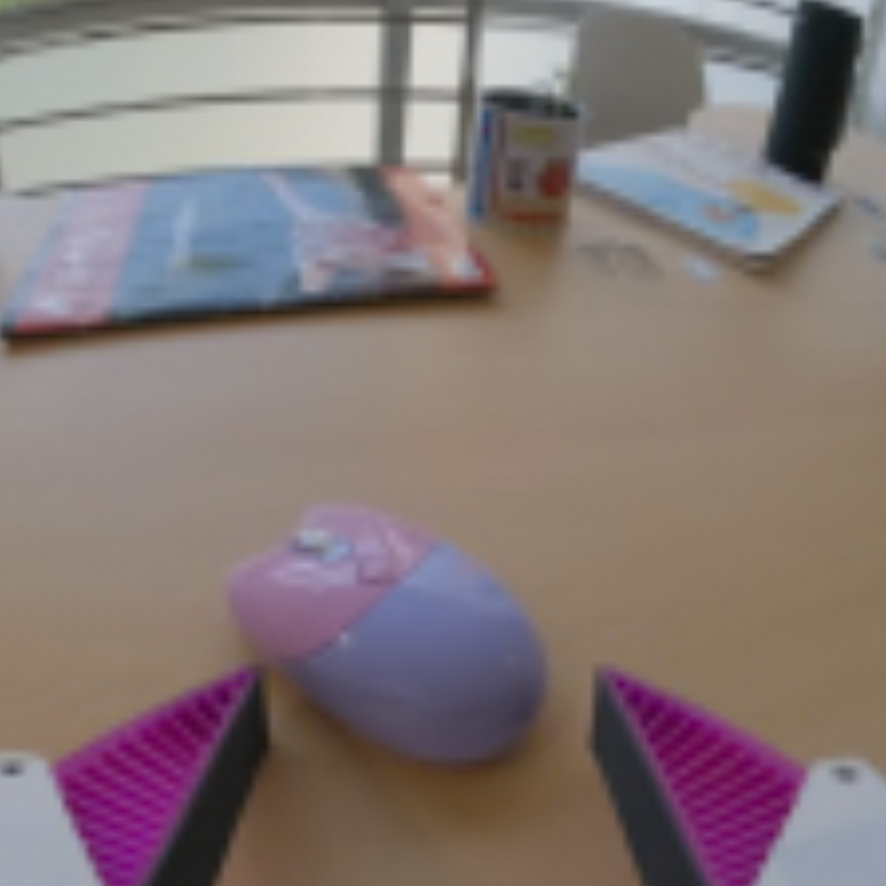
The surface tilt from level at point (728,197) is 1 deg.
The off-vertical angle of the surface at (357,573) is 82 deg.
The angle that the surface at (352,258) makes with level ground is 1 deg.
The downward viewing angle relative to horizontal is 42 deg.
